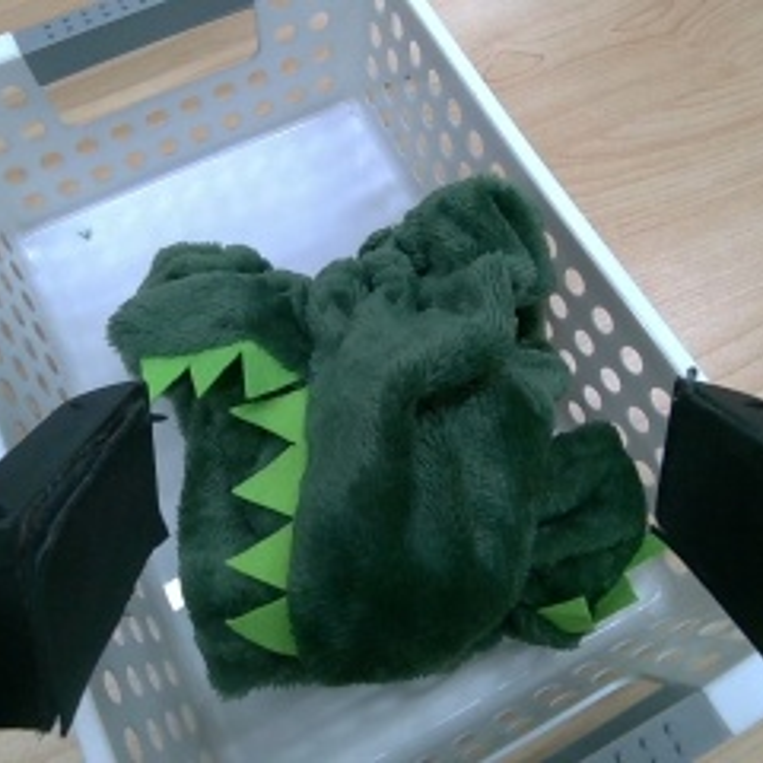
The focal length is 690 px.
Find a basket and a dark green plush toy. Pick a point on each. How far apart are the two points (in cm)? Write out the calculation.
Basket: at (278, 154), depth ≈ 28.9 cm
Dark green plush toy: at (405, 532), depth ≈ 13.7 cm
Gap across the image ≈ 13.1 cm
Depth gap = 28.9 − 13.7 = 15.2 cm
Distance = √(gap across the image² + depth gap²) = √(13.1² + 15.2²) = 20.1 cm
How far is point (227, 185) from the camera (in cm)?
28.4
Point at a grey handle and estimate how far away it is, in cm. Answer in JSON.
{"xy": [49, 46], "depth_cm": 22.0}
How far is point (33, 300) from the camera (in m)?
0.257
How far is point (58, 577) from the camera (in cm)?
6.9
